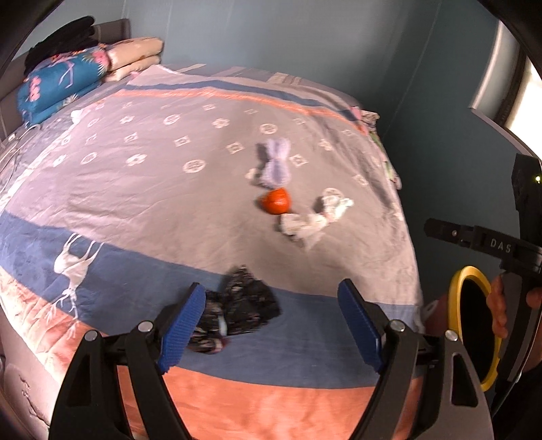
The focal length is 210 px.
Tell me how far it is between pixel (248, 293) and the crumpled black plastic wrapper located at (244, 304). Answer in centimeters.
approx 2.1 centimeters
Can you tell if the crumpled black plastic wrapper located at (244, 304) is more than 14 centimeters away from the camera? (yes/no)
yes
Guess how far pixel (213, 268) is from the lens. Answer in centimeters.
About 26.7 centimeters.
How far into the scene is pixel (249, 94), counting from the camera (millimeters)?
641 millimeters.
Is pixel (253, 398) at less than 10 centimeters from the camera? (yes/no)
no
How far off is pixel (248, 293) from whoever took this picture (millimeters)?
235 millimeters or so.
